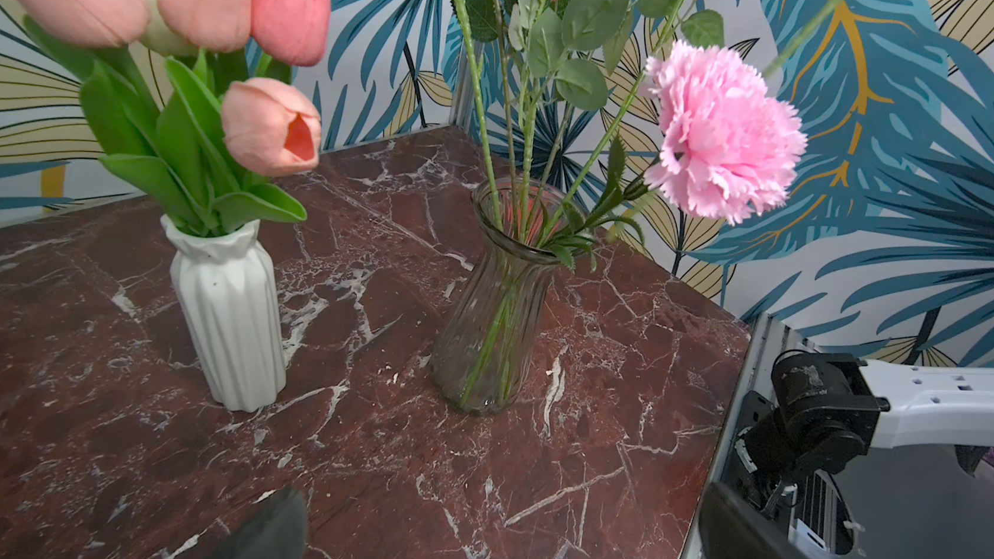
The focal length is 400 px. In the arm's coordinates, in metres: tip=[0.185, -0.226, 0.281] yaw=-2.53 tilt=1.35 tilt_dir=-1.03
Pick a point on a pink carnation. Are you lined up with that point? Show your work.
Pink carnation: at (732, 149)
Going straight down, the gripper lands: below the picture
Offset right in the picture: about 0.072 m
Offset up in the picture: about 0.099 m
Picture right, in the arm's axes = (cos(yaw), sin(yaw)) = (cos(-2.53), sin(-2.53)) = (-0.819, -0.574)
Picture up, in the arm's axes = (-sin(yaw), cos(yaw)) = (0.574, -0.819)
Move = offset right * picture right + offset up * picture up = 0.072 * (-0.819, -0.574) + 0.099 * (0.574, -0.819) = (-0.002, -0.122) m
New position = tip + move = (0.185, -0.226) + (-0.002, -0.122) = (0.183, -0.348) m
Distance to move = sqrt((-0.002)^2 + (-0.122)^2) = 0.122 m
Lined up (within 0.02 m)? 0.122 >= 0.02, so no
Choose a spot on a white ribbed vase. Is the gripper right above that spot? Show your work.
White ribbed vase: at (222, 277)
Going straight down, the gripper lands: below the picture
Offset right in the picture: about -0.155 m
Offset up in the picture: about 0.162 m
Picture right, in the arm's axes = (cos(yaw), sin(yaw)) = (cos(-2.53), sin(-2.53)) = (-0.819, -0.574)
Picture up, in the arm's axes = (-sin(yaw), cos(yaw)) = (0.574, -0.819)
Move = offset right * picture right + offset up * picture up = -0.155 * (-0.819, -0.574) + 0.162 * (0.574, -0.819) = (0.220, -0.044) m
New position = tip + move = (0.185, -0.226) + (0.220, -0.044) = (0.405, -0.270) m
Distance to move = sqrt(0.220^2 + (-0.044)^2) = 0.224 m
Lined up (within 0.02 m)? 0.224 >= 0.02, so no
